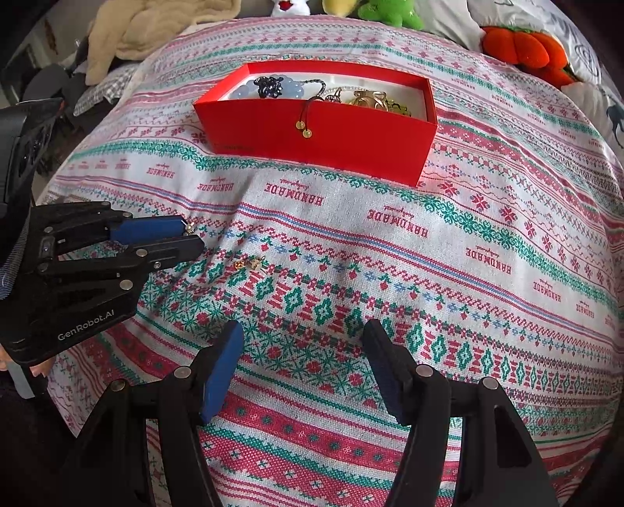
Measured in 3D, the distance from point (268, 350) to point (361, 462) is 7.9 centimeters.
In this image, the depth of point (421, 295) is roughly 12.8 centimeters.
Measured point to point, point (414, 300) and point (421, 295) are 0.5 centimeters apart.
